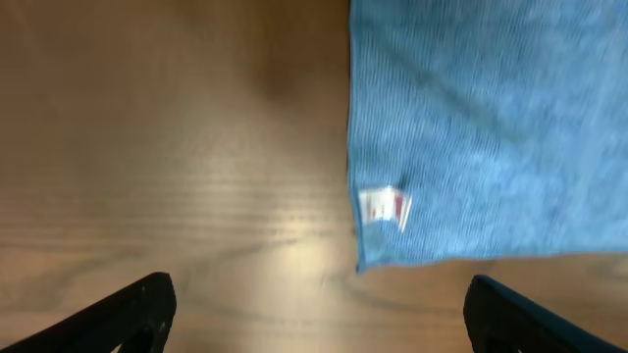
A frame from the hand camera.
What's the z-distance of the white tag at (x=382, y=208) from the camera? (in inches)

Roughly 7.9 in.

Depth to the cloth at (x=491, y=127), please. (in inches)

Roughly 7.3 in.

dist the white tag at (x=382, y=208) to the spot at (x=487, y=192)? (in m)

Roughly 0.067 m.

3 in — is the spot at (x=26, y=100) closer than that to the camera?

No.

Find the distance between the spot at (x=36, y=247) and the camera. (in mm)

Roughly 200 mm.

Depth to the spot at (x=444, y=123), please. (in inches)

Roughly 7.2 in.

